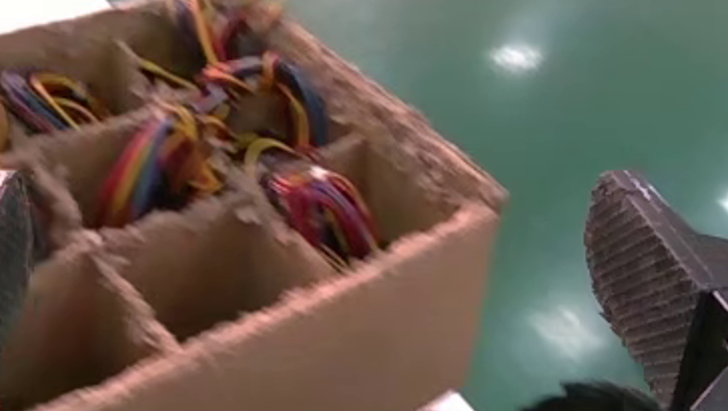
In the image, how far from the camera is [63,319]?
426 mm

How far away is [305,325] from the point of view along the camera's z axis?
40.1 centimetres

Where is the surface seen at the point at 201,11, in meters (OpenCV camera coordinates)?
(-0.105, -0.125, 0.548)

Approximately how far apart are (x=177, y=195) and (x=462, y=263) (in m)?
0.159

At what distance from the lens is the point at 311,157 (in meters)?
0.505

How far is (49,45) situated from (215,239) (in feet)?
0.568

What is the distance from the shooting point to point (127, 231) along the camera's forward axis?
432 mm

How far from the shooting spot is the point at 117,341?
426 mm

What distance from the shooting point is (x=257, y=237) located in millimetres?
467

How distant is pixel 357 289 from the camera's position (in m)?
0.415

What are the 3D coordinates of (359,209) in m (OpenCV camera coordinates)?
(-0.004, 0.002, 0.460)

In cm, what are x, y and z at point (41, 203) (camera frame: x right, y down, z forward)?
(-17.2, -0.1, 45.0)

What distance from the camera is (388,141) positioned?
1.702ft

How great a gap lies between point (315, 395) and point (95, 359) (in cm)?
12.0

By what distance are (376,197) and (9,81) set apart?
226 millimetres

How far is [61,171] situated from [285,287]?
0.140 meters

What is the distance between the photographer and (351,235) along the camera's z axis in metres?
0.460

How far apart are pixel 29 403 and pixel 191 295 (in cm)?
10.2
